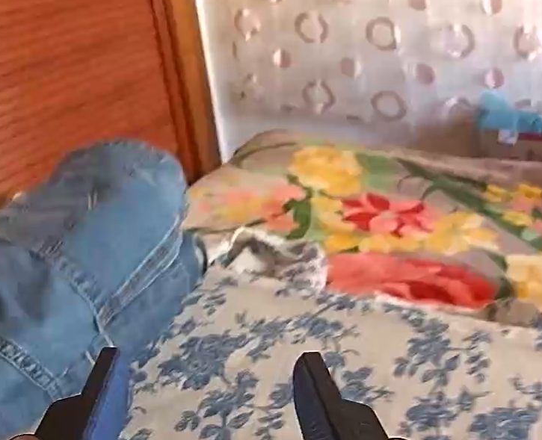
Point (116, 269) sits 29.9 centimetres from the camera.
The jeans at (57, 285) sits 26.7 centimetres from the camera.
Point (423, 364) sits 30.9 centimetres from the camera.
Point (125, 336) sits 33.1 centimetres from the camera.
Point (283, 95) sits 214.2 centimetres from the camera.
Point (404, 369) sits 30.7 centimetres from the camera.
